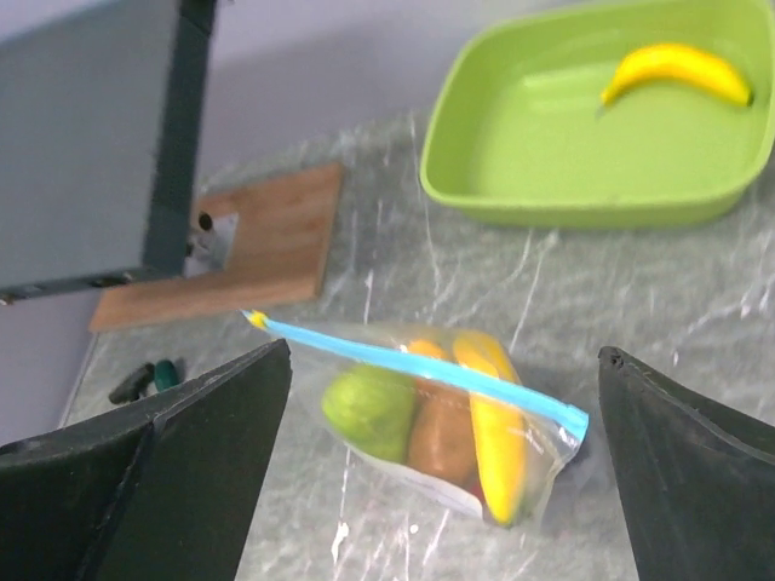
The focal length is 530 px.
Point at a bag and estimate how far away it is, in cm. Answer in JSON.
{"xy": [481, 469], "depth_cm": 36.1}
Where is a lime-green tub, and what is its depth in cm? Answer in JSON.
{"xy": [530, 162], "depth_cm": 64.1}
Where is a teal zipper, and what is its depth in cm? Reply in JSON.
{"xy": [413, 363], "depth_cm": 32.5}
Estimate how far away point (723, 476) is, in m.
0.08
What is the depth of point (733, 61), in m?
0.57
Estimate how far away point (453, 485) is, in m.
0.37
